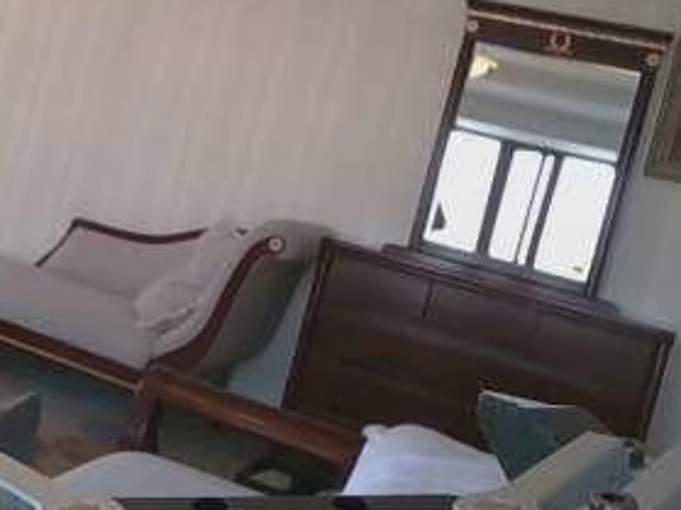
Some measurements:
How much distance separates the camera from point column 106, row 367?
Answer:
around 128.9 in
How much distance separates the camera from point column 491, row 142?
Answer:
around 145.4 in
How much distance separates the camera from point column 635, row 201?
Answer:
around 143.0 in
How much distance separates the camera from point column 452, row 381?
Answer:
around 129.2 in
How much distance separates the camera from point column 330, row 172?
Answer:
around 152.0 in
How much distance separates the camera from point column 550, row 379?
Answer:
around 126.7 in
